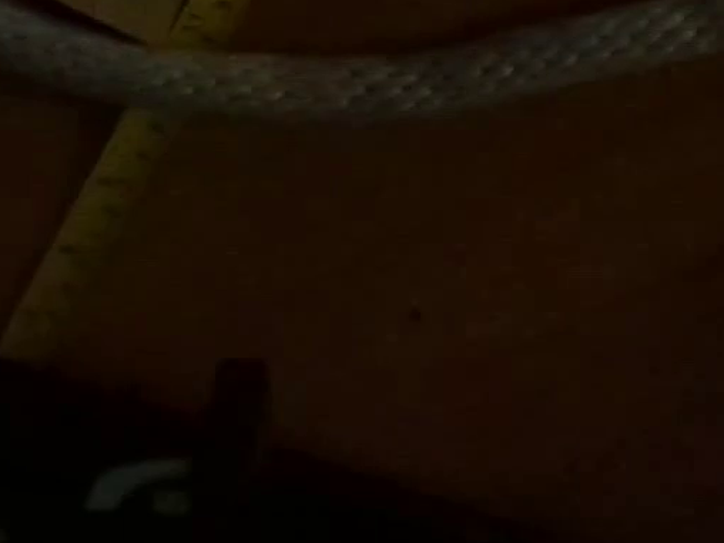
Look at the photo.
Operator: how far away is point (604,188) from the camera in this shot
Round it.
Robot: Roughly 12 inches from the viewpoint.
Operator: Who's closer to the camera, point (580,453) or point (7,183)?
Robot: Point (7,183) is nearer.
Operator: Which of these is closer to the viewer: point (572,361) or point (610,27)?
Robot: Point (610,27), I think.
